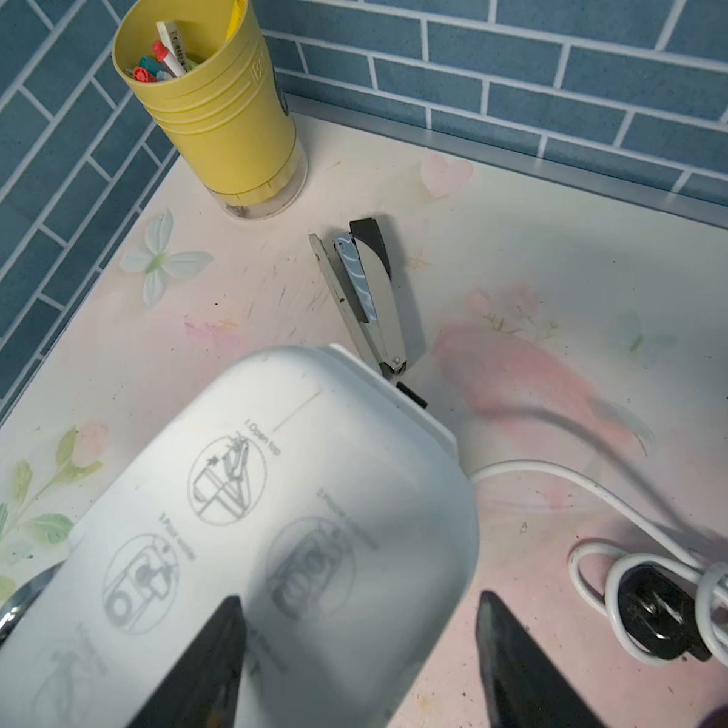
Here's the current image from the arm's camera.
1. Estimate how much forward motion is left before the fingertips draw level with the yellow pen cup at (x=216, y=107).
31.7 cm
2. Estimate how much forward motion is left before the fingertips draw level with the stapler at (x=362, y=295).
30.0 cm
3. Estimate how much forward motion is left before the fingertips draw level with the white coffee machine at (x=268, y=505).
1.9 cm
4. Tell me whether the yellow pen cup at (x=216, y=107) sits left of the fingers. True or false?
true
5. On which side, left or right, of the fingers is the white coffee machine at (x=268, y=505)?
left
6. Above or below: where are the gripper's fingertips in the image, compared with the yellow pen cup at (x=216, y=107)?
below
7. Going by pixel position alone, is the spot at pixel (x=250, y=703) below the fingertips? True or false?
true
